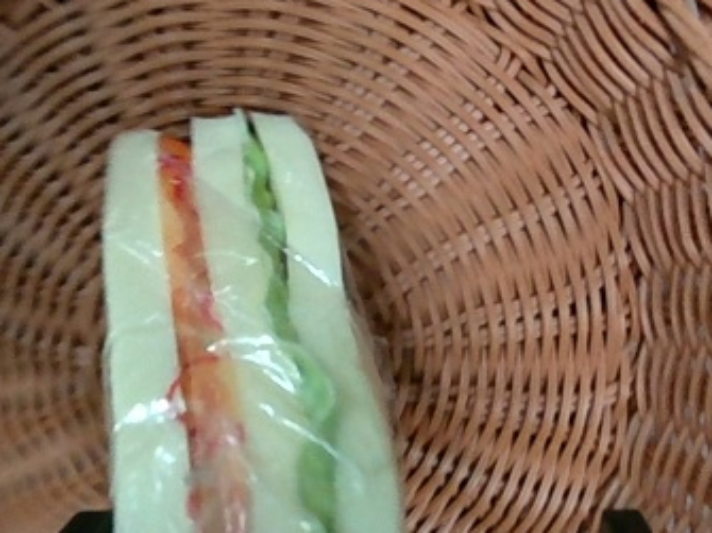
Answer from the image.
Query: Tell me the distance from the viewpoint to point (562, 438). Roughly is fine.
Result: Estimated at 23cm.
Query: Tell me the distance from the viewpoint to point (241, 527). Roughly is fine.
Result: Estimated at 14cm.
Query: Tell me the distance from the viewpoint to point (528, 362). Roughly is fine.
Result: Estimated at 22cm.
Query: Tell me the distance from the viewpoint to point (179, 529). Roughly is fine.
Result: Estimated at 14cm.
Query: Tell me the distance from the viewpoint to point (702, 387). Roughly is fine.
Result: Estimated at 20cm.
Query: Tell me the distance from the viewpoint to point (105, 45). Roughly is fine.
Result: Estimated at 22cm.
